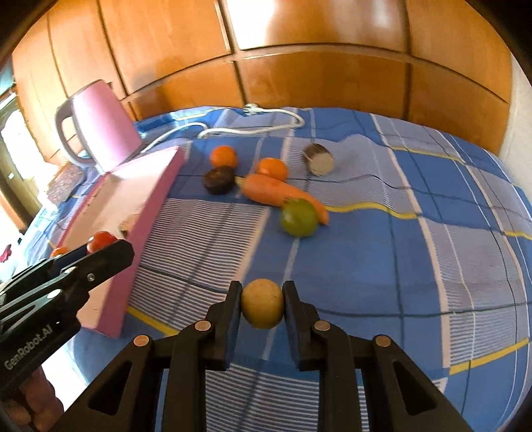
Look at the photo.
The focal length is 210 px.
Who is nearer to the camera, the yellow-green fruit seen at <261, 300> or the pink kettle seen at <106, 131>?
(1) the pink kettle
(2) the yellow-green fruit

2

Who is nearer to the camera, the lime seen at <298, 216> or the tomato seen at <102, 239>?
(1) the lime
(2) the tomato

2

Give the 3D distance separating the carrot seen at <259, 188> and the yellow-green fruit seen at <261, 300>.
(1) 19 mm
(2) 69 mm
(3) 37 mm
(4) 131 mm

4

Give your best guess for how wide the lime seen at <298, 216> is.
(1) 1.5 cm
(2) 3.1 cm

2

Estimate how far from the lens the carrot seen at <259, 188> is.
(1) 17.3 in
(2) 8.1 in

2

